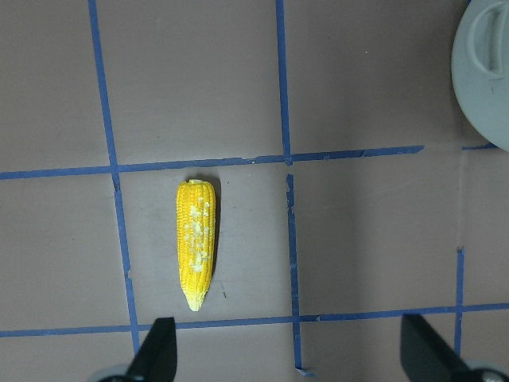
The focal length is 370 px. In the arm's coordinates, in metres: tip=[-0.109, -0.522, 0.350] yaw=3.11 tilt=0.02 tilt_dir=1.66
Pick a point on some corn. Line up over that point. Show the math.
Corn: at (195, 194)
Spot straight below the gripper: (266, 200)
Error right in the picture ≈ -0.092 m
Error up in the picture ≈ 0.017 m
Picture right, in the arm's axes = (cos(yaw), sin(yaw)) = (cos(3.11), sin(3.11)) = (-1.000, 0.032)
Picture up, in the arm's axes = (-sin(yaw), cos(yaw)) = (-0.032, -1.000)
Move = error right × picture right + error up × picture up = -0.092 × (-1.000, 0.032) + 0.017 × (-0.032, -1.000) = (0.091, -0.020) m
Target = tip + move = (-0.109, -0.522) + (0.091, -0.020) = (-0.018, -0.542) m
Distance to move = √(0.091² + (-0.020)²) = 0.093 m
Lined up already (within 0.02 m)? 0.093 ≥ 0.02, so no
